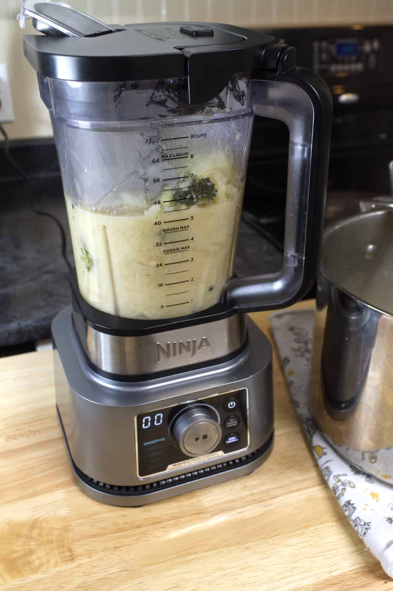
estimated depth of the blender base seen at <160, 402>:
70.5 cm
the control panel seen at <192, 432> long side:
10.2 cm
d(the broccoli floret seen at <196, 192>, the stainless steel band on base seen at <161, 346>):
13.4 cm
